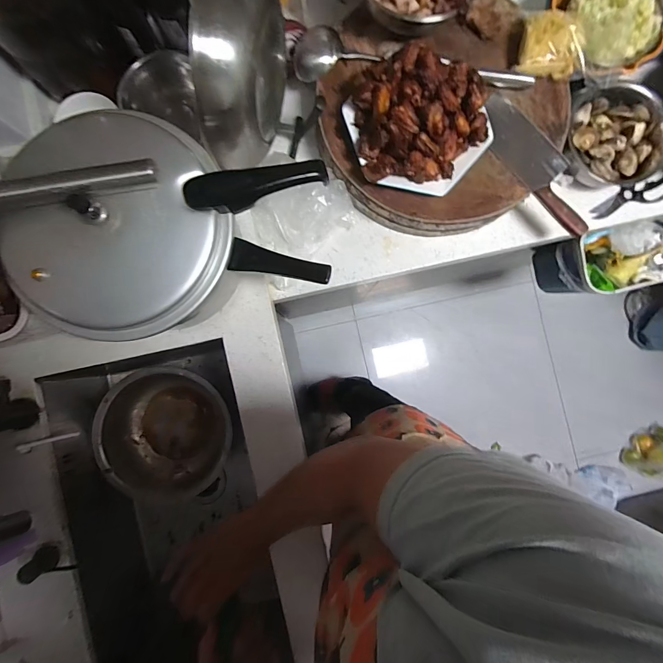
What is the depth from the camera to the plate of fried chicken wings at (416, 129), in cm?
60.2
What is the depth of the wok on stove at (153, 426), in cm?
83.6
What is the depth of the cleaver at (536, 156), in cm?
66.6
